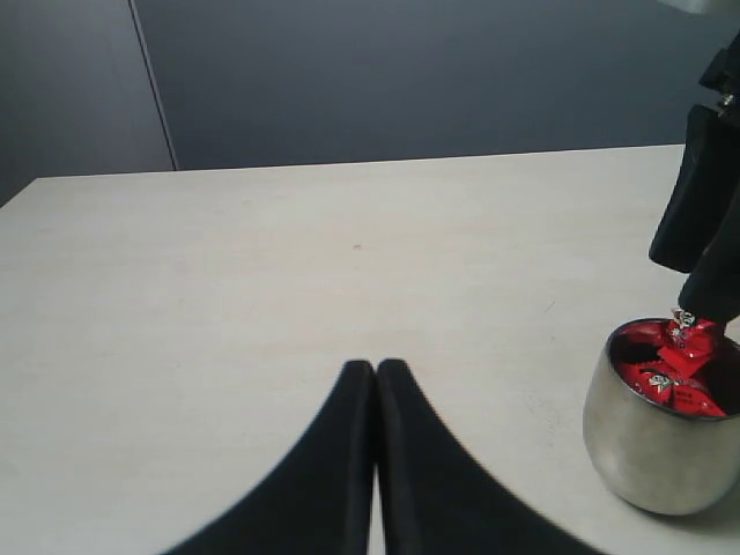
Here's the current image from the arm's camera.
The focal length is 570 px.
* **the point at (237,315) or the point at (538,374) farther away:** the point at (237,315)
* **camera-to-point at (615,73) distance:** 925 mm
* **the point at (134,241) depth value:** 585 mm
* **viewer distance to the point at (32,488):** 337 mm
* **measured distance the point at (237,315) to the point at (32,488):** 180 mm
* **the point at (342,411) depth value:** 93 mm
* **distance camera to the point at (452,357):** 411 mm
